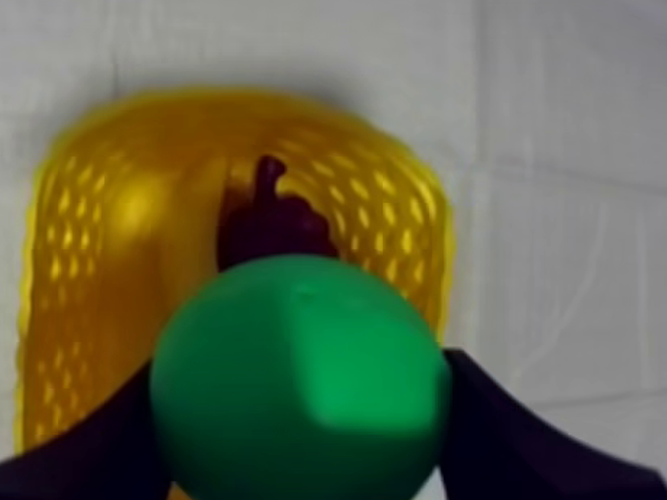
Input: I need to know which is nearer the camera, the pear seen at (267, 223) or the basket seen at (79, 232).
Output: the basket
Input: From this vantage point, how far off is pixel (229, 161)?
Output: 29.8 cm
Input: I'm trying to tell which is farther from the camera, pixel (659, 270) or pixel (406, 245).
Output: pixel (659, 270)
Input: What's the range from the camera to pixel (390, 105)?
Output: 34.6 cm
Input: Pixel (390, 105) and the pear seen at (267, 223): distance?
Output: 12.2 cm
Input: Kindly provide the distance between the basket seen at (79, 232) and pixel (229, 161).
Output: 9.1 cm
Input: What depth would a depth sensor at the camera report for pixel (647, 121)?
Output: 41.0 cm
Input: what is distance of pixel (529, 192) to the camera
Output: 37.5 cm
